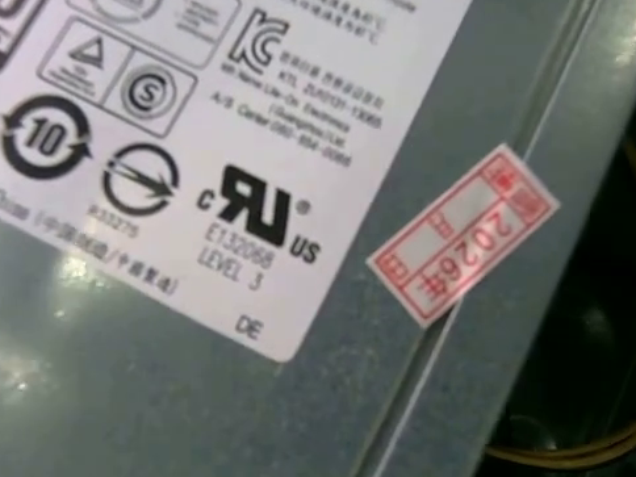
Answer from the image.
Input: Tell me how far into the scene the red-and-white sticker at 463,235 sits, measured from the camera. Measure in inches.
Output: 1.6
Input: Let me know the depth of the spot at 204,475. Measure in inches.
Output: 1.5
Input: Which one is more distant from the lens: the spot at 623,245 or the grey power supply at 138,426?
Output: spot at 623,245
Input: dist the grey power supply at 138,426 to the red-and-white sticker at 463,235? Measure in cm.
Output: 2.9
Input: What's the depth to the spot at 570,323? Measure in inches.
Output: 7.9
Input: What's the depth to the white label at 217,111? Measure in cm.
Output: 4.2
